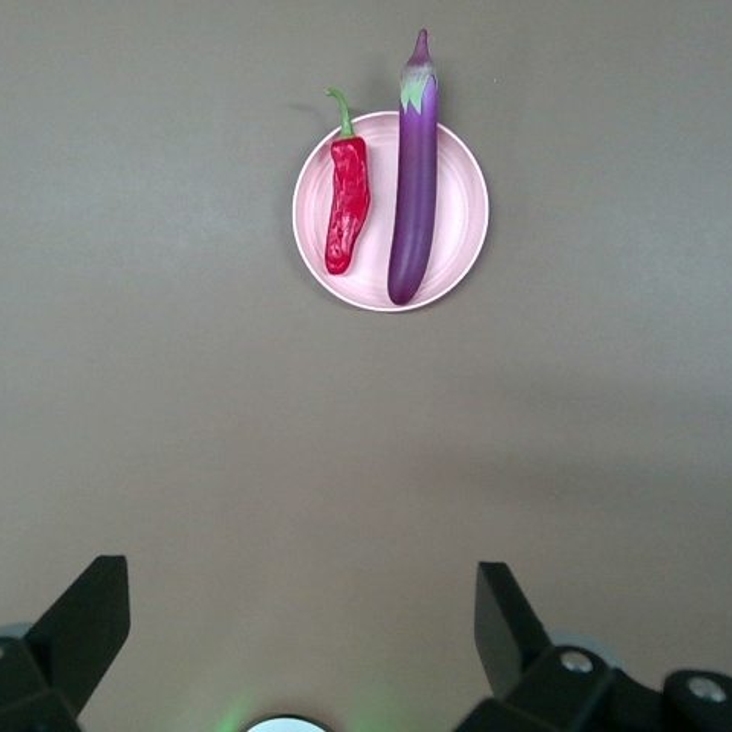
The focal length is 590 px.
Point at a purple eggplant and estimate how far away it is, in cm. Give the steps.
Position in the image: (418, 80)
Edges: (407, 301), (426, 31)
Size in pixels = √((426 − 407)² + (301 − 31)²) = 271 px
Actual size ≈ 25.5 cm
Distance = focal length × actual size / size in pixels = 590 × 25.5 / 271 = 55.5 cm
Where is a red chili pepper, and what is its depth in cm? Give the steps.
Position in the image: (351, 176)
Edges: (347, 267), (348, 109)
Size in pixels = √((348 − 347)² + (267 − 109)²) = 158 px
Actual size ≈ 15.5 cm
Distance = focal length × actual size / size in pixels = 590 × 15.5 / 158 = 57.9 cm
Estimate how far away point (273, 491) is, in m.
0.674
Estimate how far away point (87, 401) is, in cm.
67.4
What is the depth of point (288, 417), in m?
0.662
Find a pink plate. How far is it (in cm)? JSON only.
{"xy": [462, 194], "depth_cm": 60.8}
